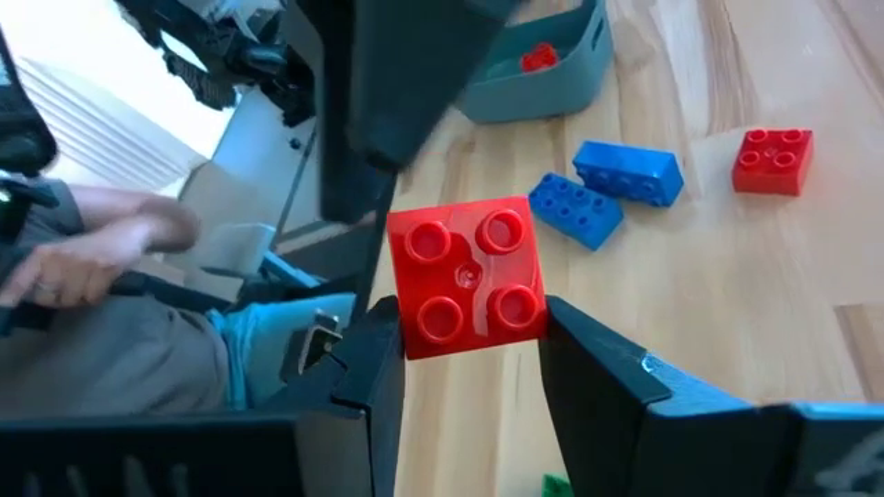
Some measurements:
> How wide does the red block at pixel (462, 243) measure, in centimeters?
Around 3.0 centimeters, I'd say.
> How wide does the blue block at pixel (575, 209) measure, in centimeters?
Around 3.3 centimeters, I'd say.
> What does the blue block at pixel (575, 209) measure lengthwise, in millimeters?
around 63 millimeters
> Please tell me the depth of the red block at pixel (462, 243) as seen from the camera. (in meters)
0.095 meters or so.
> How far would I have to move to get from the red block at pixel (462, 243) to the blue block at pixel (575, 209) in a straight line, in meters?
Somewhere around 0.227 meters.
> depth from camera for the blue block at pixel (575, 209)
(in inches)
I'd say 12.0 inches.
